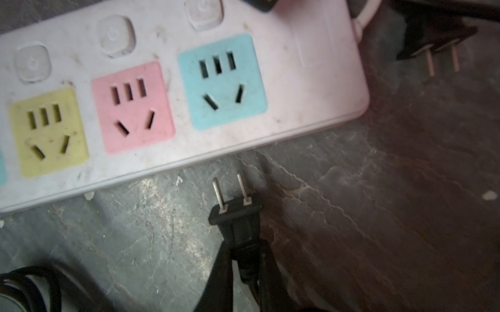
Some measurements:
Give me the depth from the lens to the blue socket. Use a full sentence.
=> The scene depth at the blue socket is 7.8cm.
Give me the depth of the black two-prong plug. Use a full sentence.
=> The scene depth at the black two-prong plug is 8.2cm.
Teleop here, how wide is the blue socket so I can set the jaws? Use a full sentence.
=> A gripper closing on the blue socket needs an opening of about 3.4cm.
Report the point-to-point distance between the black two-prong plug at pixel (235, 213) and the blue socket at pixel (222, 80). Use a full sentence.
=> The straight-line distance between the black two-prong plug and the blue socket is 5.7cm.
